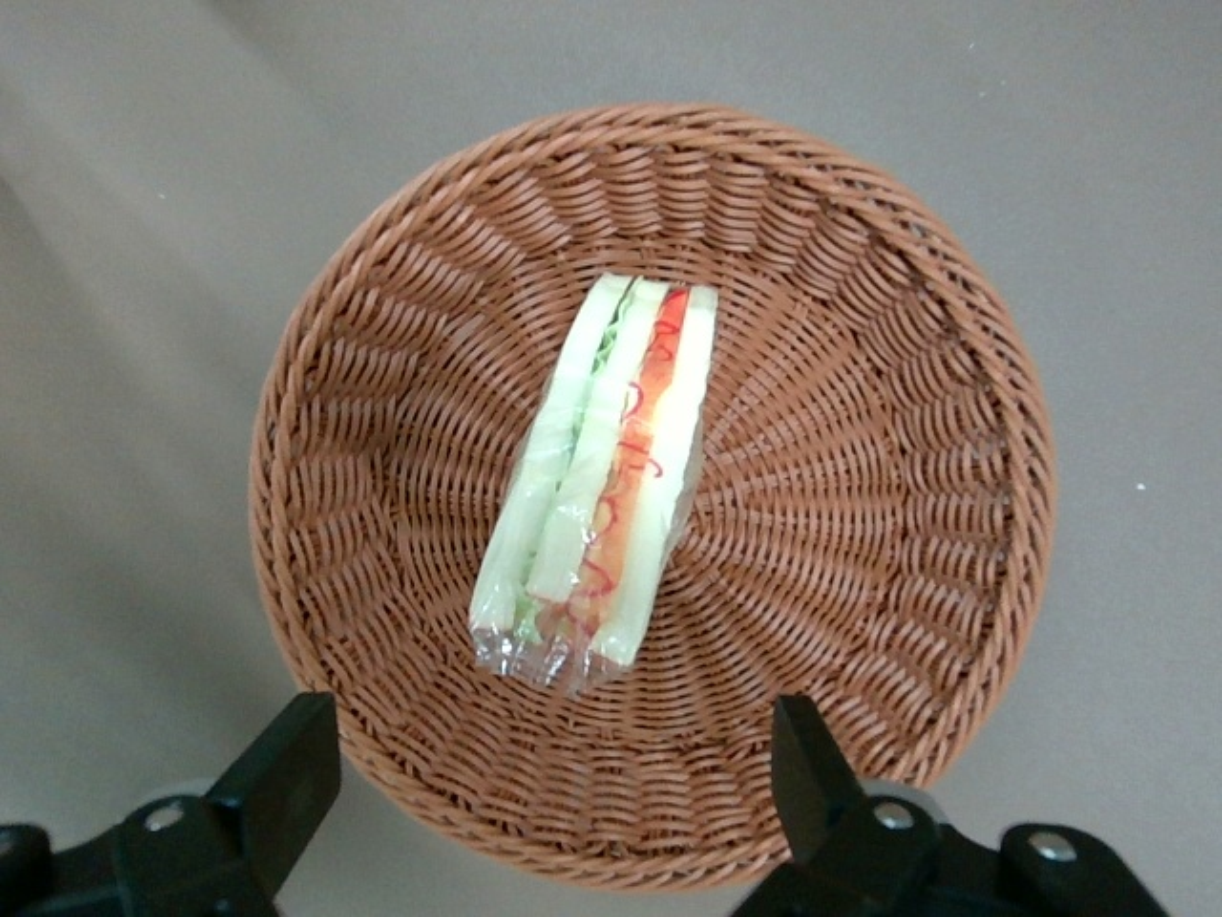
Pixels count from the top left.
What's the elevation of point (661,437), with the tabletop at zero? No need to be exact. approximately 8 cm
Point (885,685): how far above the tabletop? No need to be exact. approximately 3 cm
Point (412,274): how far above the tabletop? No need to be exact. approximately 4 cm
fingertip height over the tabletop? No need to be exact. approximately 16 cm
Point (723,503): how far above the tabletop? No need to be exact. approximately 2 cm
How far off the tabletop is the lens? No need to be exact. approximately 32 cm
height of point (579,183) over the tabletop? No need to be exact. approximately 4 cm
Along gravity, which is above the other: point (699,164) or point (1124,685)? point (699,164)
